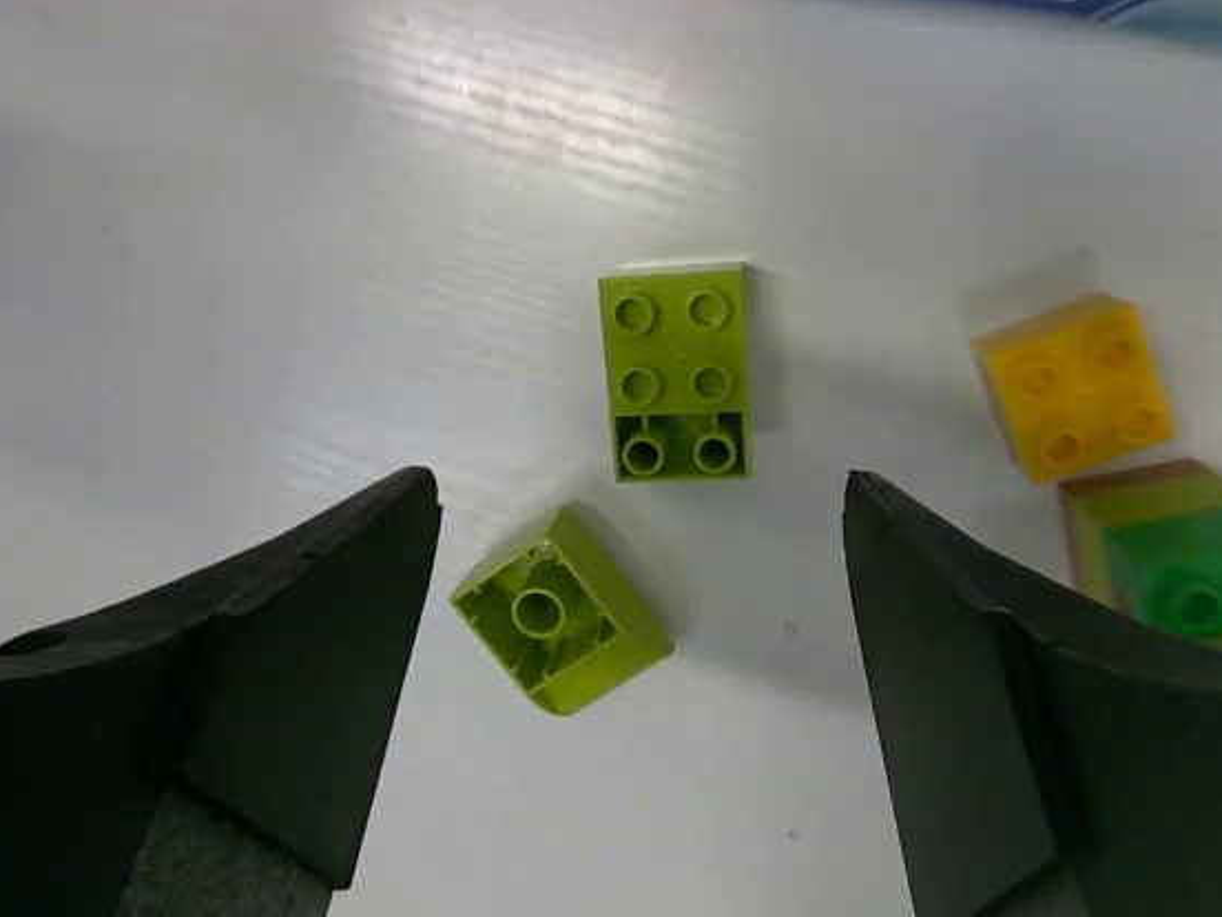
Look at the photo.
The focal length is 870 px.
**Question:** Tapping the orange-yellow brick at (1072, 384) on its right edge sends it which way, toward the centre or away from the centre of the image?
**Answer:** toward the centre

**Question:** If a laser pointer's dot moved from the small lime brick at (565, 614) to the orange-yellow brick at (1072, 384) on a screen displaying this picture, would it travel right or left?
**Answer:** right

